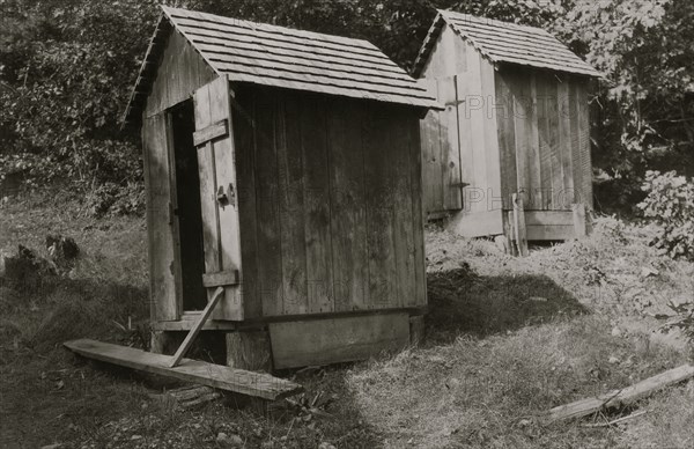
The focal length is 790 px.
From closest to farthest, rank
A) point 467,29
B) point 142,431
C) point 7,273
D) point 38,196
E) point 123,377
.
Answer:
point 142,431
point 123,377
point 7,273
point 467,29
point 38,196

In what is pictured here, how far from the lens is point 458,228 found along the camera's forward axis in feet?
41.3

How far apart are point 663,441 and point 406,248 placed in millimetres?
3584

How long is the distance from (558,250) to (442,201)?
207 centimetres

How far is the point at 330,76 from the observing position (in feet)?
27.0

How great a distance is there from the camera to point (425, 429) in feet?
20.6

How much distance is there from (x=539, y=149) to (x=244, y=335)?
680cm

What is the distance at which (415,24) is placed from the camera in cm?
1695

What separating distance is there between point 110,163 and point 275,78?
27.6ft

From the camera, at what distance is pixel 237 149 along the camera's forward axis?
751 cm

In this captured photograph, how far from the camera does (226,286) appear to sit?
294 inches

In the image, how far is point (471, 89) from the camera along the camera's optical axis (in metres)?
12.4

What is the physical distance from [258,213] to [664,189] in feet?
21.3

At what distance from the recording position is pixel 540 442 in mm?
5988

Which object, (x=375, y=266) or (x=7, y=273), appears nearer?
(x=375, y=266)

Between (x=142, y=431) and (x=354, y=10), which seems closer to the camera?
(x=142, y=431)

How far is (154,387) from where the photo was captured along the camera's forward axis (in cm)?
778

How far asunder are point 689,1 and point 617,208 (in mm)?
4160

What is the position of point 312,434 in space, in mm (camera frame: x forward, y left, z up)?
(6062, 263, -1617)

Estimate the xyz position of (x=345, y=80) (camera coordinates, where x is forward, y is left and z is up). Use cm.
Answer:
(831, 2, 152)

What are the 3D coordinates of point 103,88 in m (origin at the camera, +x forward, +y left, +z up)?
(15.00, 4.64, 2.59)

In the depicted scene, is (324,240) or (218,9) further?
(218,9)

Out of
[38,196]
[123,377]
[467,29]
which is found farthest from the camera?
[38,196]
